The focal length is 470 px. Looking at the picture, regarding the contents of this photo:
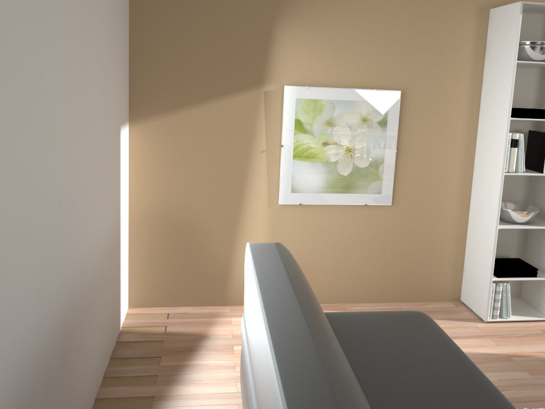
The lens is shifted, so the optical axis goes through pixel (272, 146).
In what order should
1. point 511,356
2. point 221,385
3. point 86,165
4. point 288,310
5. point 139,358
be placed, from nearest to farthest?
1. point 288,310
2. point 86,165
3. point 221,385
4. point 139,358
5. point 511,356

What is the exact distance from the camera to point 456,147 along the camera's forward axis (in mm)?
3375

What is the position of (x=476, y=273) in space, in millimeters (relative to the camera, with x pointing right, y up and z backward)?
(1457, -905, -3344)

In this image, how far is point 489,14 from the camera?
3.26m

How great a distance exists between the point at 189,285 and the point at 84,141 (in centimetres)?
163

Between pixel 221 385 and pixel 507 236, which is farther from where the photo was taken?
pixel 507 236

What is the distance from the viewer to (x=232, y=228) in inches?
128

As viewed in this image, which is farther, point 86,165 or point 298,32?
point 298,32

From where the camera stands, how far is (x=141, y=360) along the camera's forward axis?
8.67 feet

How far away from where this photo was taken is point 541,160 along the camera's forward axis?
318 centimetres

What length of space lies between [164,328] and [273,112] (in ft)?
5.14

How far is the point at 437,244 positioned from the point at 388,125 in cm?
98

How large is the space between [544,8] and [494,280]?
1.85 metres

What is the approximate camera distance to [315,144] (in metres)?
3.21

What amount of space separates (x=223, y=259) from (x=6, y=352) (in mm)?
2053

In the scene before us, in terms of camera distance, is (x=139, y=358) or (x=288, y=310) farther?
(x=139, y=358)

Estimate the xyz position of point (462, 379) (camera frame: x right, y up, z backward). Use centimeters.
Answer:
(73, -90, -180)

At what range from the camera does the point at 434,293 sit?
3.51 metres

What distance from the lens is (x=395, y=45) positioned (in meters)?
3.21

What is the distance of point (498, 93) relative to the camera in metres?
3.14

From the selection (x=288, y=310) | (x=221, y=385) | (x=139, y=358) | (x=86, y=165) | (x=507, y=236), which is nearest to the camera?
(x=288, y=310)

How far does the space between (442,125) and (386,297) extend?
1.32m

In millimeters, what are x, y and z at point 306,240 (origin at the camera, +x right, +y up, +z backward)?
(244, -670, -3324)
